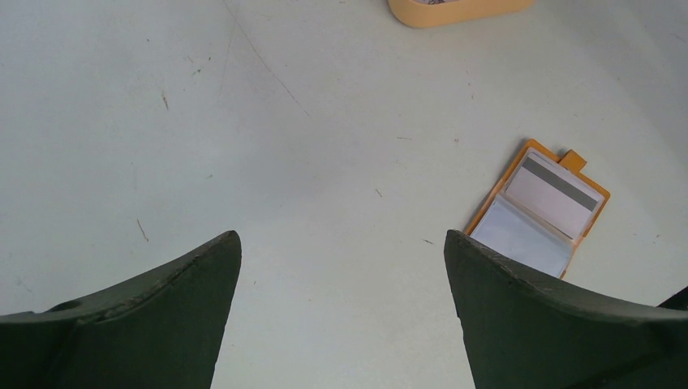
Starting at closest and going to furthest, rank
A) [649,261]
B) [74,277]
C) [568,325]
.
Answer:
[568,325], [74,277], [649,261]

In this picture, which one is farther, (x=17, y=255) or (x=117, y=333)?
(x=17, y=255)

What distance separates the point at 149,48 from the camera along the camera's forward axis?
0.39m

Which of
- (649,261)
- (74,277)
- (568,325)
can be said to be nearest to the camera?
(568,325)

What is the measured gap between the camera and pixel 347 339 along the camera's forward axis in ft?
1.09

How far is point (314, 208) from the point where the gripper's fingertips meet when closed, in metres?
0.21

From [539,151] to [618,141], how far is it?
9.9cm

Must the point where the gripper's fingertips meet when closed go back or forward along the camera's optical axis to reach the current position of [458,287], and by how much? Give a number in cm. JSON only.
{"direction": "back", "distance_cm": 1.9}

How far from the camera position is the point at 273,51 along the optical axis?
394mm

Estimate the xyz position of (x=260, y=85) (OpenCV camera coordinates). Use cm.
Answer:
(-9.5, -12.3, 38.5)

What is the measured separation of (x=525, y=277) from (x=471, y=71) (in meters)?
0.36

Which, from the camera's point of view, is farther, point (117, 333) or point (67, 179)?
point (67, 179)

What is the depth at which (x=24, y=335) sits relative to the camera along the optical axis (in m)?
0.05

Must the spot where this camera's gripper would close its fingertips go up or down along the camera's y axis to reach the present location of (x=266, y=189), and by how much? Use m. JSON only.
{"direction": "up", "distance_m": 0.025}

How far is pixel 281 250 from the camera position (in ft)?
1.14

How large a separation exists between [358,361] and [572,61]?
412mm

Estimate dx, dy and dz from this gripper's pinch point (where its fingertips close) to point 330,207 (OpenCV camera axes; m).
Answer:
(-0.014, -0.006, 0.210)

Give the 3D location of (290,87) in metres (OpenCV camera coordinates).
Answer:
(-0.061, -0.121, 0.386)

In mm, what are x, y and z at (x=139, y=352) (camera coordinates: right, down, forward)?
(-45, 35, 76)

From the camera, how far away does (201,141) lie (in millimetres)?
369

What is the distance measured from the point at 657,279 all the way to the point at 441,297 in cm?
22.7

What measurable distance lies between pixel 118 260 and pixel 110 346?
32.9cm

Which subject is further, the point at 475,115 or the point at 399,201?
the point at 475,115

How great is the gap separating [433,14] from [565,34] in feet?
0.56

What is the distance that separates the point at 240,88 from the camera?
0.38 meters

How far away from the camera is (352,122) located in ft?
1.25

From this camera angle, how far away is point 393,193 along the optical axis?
1.197ft
